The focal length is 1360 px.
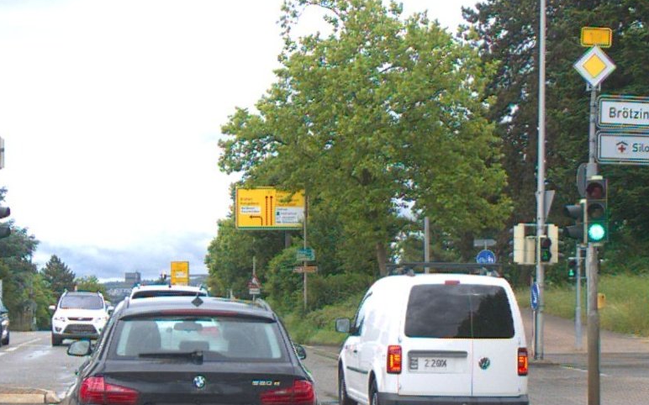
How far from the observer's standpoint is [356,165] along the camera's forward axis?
52566 millimetres

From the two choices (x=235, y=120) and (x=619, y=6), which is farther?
(x=619, y=6)

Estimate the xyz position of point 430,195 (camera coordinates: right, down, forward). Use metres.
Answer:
(4.08, -0.24, 53.32)

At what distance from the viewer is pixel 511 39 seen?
75.8 m

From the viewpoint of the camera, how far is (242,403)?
28.7ft

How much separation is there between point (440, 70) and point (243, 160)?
8680mm

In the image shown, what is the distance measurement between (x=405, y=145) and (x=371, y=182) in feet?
14.8

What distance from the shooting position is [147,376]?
28.5ft

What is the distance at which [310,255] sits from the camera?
57945mm

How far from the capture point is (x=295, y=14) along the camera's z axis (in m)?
53.4

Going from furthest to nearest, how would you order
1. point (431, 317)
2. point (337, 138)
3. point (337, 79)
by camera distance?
point (337, 138) > point (337, 79) > point (431, 317)

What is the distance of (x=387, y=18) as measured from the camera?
176ft

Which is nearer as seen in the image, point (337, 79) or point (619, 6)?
point (337, 79)

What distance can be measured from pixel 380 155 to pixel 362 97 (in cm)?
219

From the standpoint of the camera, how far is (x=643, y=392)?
20.8 metres

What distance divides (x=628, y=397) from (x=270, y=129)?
1415 inches

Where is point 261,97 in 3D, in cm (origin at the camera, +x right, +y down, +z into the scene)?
(-249, -387, 5301)

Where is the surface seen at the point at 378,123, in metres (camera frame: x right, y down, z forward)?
(1.96, -2.73, 50.21)

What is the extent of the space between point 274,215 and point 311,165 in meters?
10.9

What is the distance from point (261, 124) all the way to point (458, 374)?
4052cm

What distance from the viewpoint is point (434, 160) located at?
52.7 m

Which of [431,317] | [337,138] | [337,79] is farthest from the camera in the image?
[337,138]
